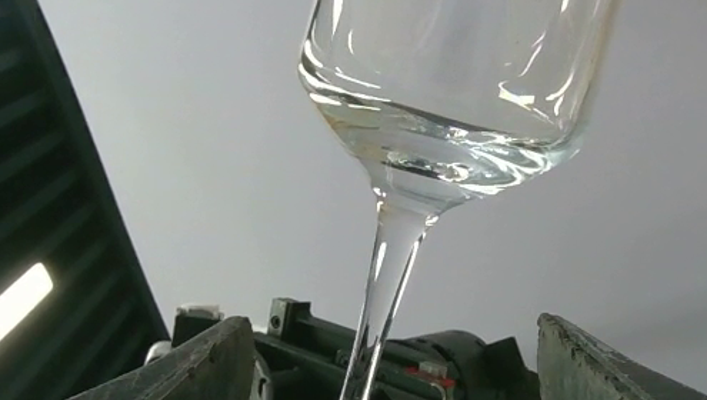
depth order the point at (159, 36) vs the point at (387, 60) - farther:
The point at (159, 36).
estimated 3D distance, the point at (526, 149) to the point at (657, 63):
525 mm.
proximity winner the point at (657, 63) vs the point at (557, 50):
The point at (557, 50).
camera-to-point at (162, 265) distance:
795 mm.
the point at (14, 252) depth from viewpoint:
2182 mm.
